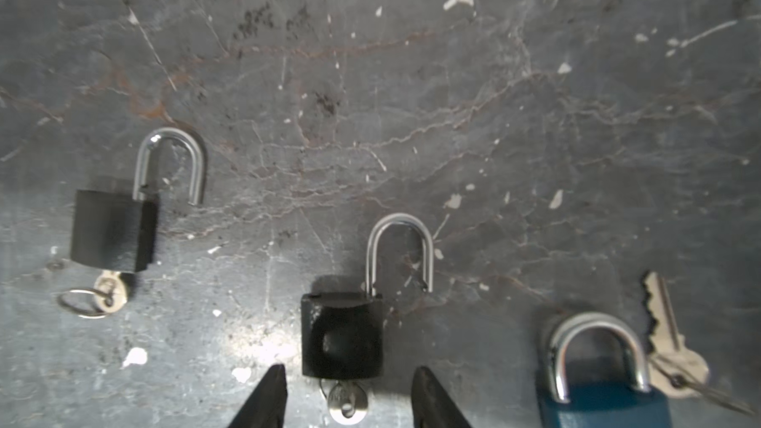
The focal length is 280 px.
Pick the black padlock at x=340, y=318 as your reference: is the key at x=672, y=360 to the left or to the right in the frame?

right

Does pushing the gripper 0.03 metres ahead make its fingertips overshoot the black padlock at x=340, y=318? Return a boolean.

true

